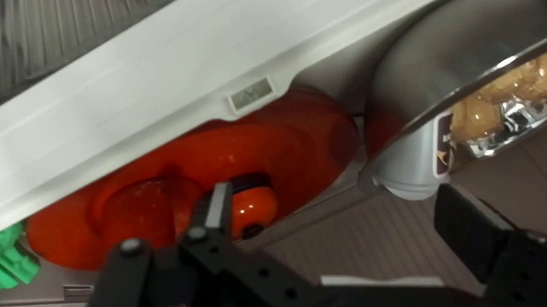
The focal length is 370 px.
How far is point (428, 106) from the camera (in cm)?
18.4
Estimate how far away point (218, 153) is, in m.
0.28
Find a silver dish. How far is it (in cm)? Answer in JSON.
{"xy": [423, 65], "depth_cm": 20.0}
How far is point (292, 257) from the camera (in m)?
0.42
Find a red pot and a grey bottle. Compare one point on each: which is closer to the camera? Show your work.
Red pot: pixel (306, 135), depth ≈ 27.2 cm
Grey bottle: pixel (410, 160), depth ≈ 21.2 cm
Compare the depths: 21.2 < 27.2
Closer: grey bottle
